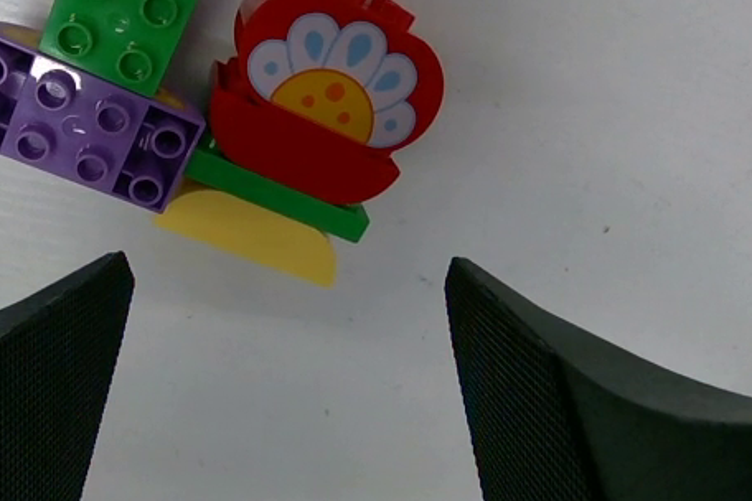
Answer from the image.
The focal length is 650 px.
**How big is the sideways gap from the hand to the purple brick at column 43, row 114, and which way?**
left by 66 mm

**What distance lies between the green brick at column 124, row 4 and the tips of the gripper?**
approx. 77 mm

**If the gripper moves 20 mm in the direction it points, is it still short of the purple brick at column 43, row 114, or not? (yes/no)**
yes

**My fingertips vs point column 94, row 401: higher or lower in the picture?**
higher

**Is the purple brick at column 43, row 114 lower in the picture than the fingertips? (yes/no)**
no

